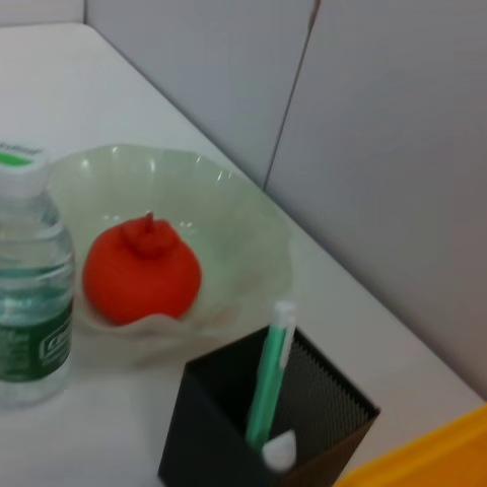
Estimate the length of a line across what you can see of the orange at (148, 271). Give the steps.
True size ≈ 8.5 cm
Edge pixels: (85, 296), (194, 253)
Apparent size = √((194 - 85)² + (296 - 253)²) = 117 px
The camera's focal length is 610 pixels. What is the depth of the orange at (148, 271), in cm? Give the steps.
Depth = focal length × true size / apparent size = 610 × 8.5 / 117 = 44.3 cm
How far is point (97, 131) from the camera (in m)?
0.656
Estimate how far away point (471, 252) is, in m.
0.453
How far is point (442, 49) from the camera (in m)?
0.427
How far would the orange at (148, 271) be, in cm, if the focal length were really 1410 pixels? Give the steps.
Depth = focal length × true size / apparent size = 1410 × 8.5 / 117 = 102.4 cm
